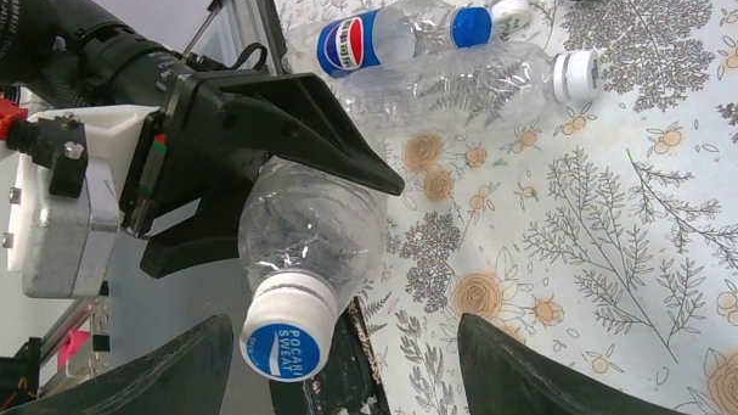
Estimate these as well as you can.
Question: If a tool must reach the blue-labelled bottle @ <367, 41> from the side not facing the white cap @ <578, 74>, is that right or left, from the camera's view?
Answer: left

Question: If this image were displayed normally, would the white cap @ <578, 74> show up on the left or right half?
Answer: right

